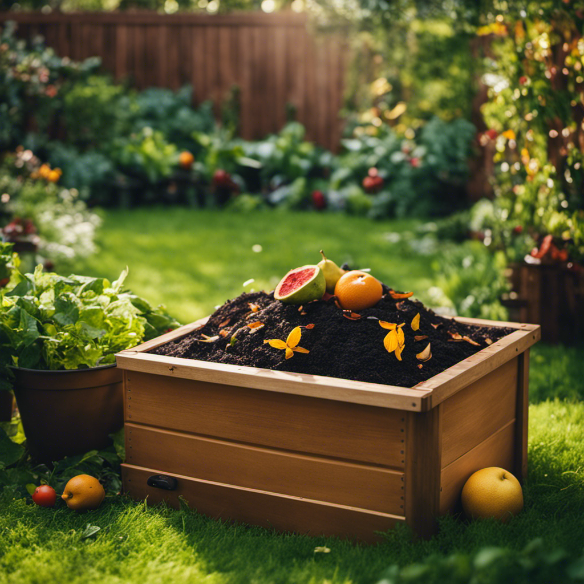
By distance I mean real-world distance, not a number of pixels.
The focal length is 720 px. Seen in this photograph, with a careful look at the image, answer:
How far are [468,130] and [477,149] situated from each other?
24 cm

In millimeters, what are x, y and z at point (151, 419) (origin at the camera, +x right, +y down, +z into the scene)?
(-504, 457, 2564)

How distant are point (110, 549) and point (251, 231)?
5001mm

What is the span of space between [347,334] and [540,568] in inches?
42.6

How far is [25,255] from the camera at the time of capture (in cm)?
508

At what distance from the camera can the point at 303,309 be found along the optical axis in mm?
2678

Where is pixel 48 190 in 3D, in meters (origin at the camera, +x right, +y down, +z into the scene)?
(-2.25, -0.94, 6.63)

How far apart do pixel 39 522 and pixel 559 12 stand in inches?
134

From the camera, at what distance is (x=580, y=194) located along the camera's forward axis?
3771 mm

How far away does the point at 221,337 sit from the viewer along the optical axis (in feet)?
8.85

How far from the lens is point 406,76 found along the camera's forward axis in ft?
26.7

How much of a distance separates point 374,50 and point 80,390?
7120mm

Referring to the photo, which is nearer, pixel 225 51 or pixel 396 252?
pixel 396 252

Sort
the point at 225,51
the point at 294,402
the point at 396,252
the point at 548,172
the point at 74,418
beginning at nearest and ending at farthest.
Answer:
the point at 294,402 < the point at 74,418 < the point at 548,172 < the point at 396,252 < the point at 225,51

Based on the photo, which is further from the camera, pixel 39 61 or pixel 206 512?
pixel 39 61

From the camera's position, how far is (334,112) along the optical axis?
9.84 metres

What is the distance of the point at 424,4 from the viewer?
5.58 metres

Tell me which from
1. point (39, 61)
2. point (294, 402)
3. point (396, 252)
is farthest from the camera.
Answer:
point (39, 61)

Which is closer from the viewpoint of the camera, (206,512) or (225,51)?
(206,512)

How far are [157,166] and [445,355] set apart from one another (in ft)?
20.7

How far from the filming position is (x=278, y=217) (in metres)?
7.70

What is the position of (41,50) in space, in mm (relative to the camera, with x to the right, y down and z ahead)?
(-3026, -2916, 8641)

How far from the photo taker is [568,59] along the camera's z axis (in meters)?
3.73
